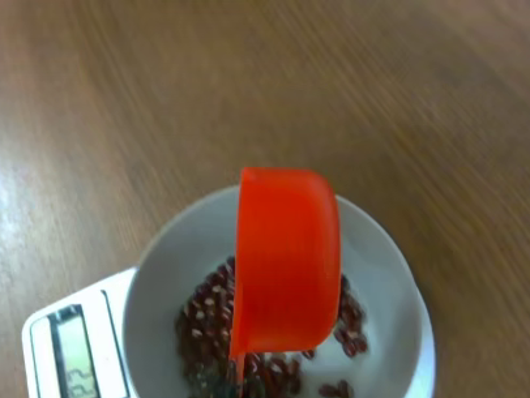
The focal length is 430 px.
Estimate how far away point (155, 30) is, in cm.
38.8
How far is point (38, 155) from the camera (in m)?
0.344
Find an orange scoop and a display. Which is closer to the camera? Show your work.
Orange scoop: at (289, 222), depth ≈ 10.4 cm
Display: at (80, 380), depth ≈ 24.0 cm
Compare the depths: 10.4 < 24.0
Closer to the camera: orange scoop
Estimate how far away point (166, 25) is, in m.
0.390
